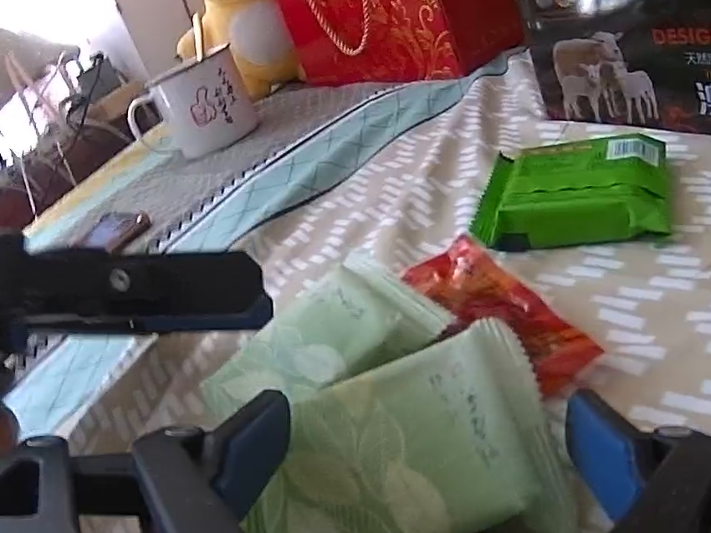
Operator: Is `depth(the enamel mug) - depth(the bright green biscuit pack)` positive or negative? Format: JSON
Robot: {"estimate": "positive"}
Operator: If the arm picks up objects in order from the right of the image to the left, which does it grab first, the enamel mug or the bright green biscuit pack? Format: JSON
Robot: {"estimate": "the bright green biscuit pack"}
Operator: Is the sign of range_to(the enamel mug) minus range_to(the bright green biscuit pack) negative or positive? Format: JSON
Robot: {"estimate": "positive"}
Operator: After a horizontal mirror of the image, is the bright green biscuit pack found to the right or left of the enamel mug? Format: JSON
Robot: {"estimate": "left"}
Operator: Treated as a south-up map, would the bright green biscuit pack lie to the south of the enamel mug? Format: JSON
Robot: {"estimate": "no"}
